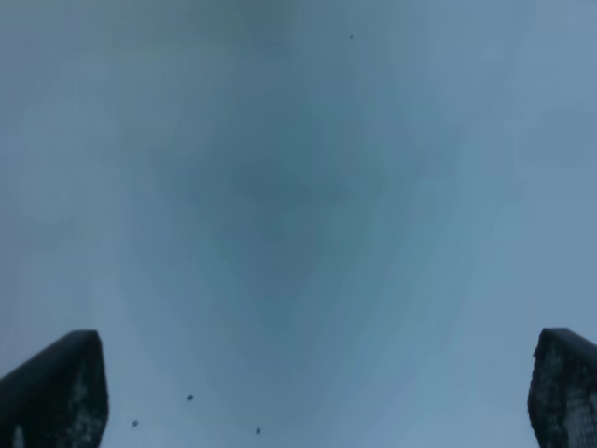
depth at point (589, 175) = 0.305 m
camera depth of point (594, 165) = 0.304 m
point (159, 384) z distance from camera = 0.311 m
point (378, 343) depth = 0.311 m
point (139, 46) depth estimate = 0.291 m
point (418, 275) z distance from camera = 0.306 m
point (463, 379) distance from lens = 0.317 m
